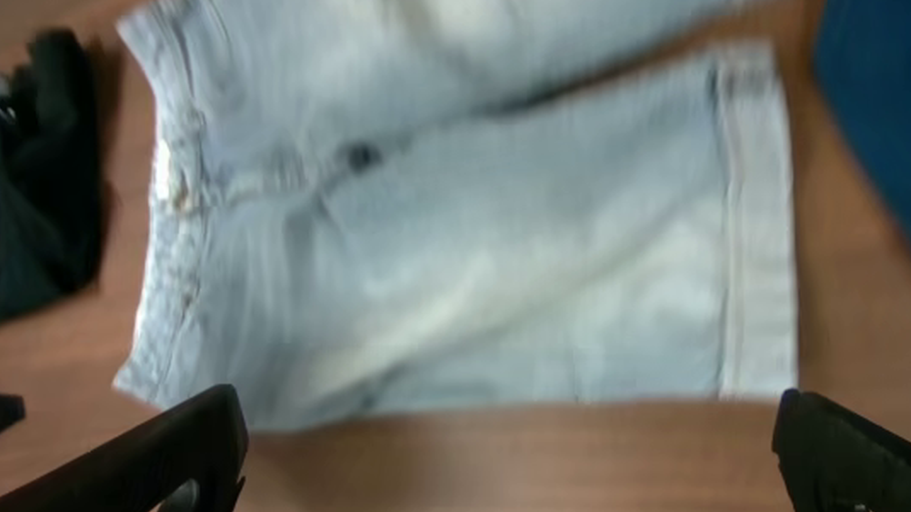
1. how far is the denim at (437, 244) in front of gripper along the direction its pointing
(Unit: mm)
The denim at (437, 244): 259 mm.
2. left/right distance from the fingertips to the denim at (437, 244)
(Unit: mm)
About 59 mm left, I think.
